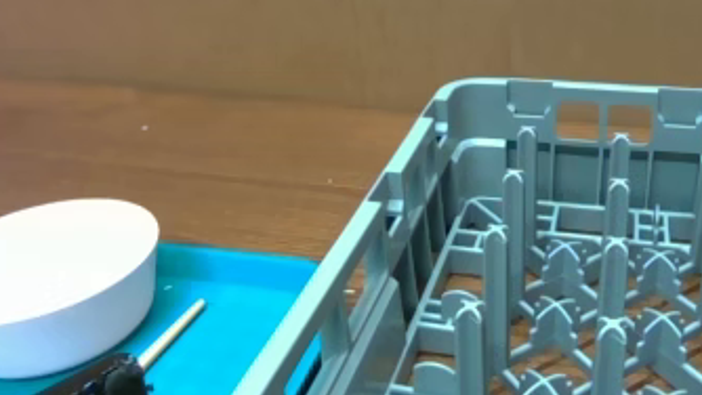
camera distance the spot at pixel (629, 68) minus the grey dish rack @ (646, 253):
18.9 centimetres.
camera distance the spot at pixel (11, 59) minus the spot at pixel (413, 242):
48.2 centimetres.
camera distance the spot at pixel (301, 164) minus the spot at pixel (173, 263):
12.6 centimetres.
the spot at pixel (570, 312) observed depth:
34.1 centimetres.
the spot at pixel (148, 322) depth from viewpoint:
42.1 centimetres.
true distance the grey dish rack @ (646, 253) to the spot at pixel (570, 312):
6.6 centimetres.
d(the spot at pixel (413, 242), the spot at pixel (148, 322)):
16.1 centimetres.
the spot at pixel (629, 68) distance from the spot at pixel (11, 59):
69.8 centimetres.
